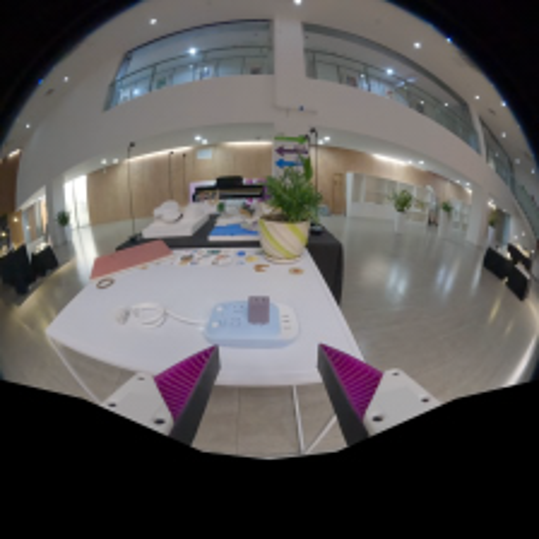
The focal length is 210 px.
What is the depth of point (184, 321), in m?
0.431
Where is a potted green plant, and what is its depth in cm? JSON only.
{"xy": [292, 200], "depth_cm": 61.0}
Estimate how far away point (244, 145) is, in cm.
470.7
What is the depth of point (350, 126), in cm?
305.5
